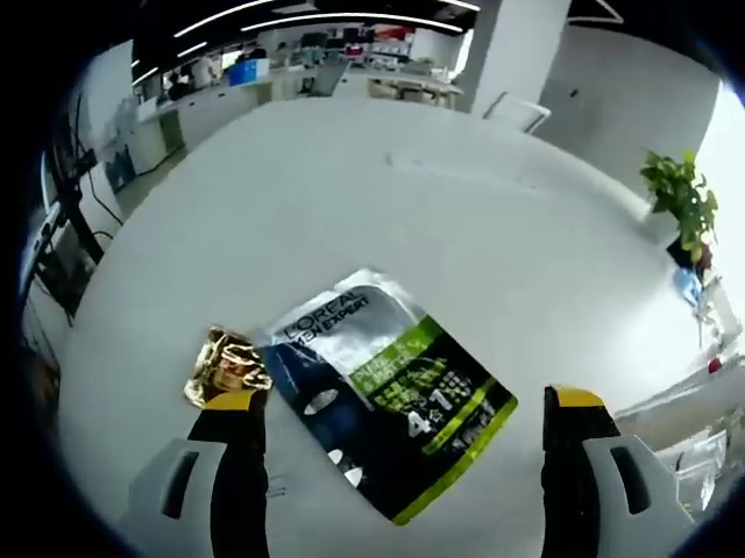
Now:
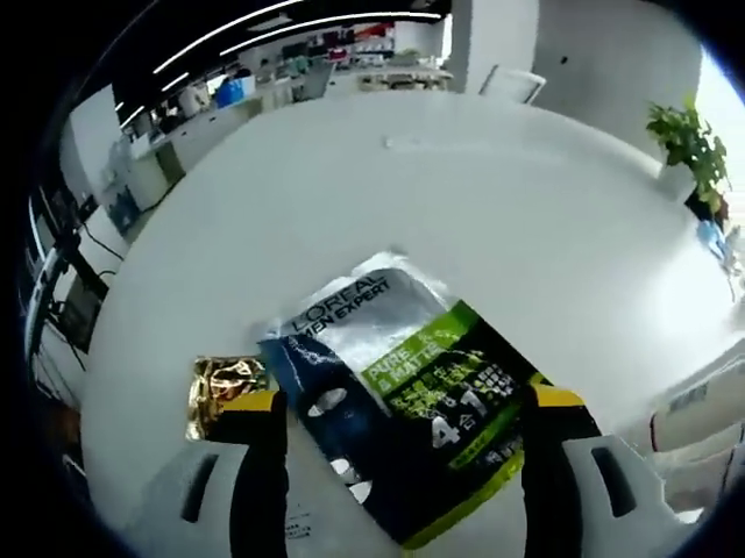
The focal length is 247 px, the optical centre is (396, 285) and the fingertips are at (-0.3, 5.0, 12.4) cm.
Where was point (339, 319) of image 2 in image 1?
[326, 329]
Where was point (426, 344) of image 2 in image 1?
[400, 352]
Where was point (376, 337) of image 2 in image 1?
[359, 346]
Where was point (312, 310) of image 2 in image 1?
[302, 321]
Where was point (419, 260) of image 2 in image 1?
[399, 277]
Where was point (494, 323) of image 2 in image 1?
[457, 338]
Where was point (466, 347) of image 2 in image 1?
[432, 355]
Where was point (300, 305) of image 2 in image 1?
[291, 315]
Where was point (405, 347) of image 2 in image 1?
[384, 354]
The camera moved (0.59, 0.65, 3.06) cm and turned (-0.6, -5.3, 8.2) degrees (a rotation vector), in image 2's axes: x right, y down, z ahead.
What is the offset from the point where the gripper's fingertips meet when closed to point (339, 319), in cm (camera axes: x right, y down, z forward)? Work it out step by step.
Match in image 1: (326, 329)
Lens distortion: small
Without the rotation = (326, 329) rotated by (0.6, 5.3, -8.2) degrees = (357, 333)
Disparity in x = 357 − 339 = 18 px
Pixels from centre = 357 − 396 = -39 px
Depth = (focal length × move right − pixels from centre × move ahead) ÷ disparity = (247 × 0.59 − (-39) × 3.06) ÷ 18 = (145.73 − (-119.34)) ÷ 18 = 265.07 ÷ 18 = 14.7 cm
Right of the camera = (x − centre x) × depth ÷ focal length = (339 − 396) × 14.7 ÷ 247 = -3.4 cm
Down from the camera = (y − centre y) × depth ÷ focal length = (319 − 285) × 14.7 ÷ 247 = 2.0 cm
From the fingertips = (right, down, depth) − fingertips = (-3.4, 2.0, 14.7) − (-0.3, 5.0, 12.4) = (-3.1, -3.0, 2.3) cm
Would closing now pinch that exact spot? no
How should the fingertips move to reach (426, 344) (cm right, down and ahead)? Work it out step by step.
Match in image 1: (400, 352)
Lens distortion: small
Without the rotation = (400, 352) rotated by (0.6, 5.3, -8.2) degrees = (432, 347)
Disparity in x = 432 − 426 = 6 px, too small to triangulate
Depth by eye ≈ 13.4 cm
Right of the camera = (x − centre x) × depth ÷ focal length = (426 − 396) × 13.4 ÷ 247 = 1.6 cm
Down from the camera = (y − centre y) × depth ÷ focal length = (344 − 285) × 13.4 ÷ 247 = 3.2 cm
From the fingertips = (right, down, depth) − fingertips = (1.6, 3.2, 13.4) − (-0.3, 5.0, 12.4) = (1.9, -1.8, 1.0) cm
Would closing now pinch that exact spot? maybe
